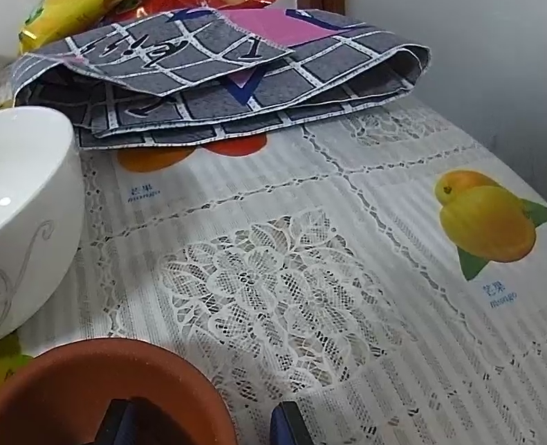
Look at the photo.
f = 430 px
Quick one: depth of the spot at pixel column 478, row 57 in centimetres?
Around 36.1 cm.

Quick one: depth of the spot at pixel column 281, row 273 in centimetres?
Around 16.4 cm.

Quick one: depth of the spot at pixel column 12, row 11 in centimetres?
Around 41.9 cm.

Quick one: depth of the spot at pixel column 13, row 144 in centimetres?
Around 16.5 cm.

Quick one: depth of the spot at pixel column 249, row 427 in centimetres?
Around 11.6 cm.

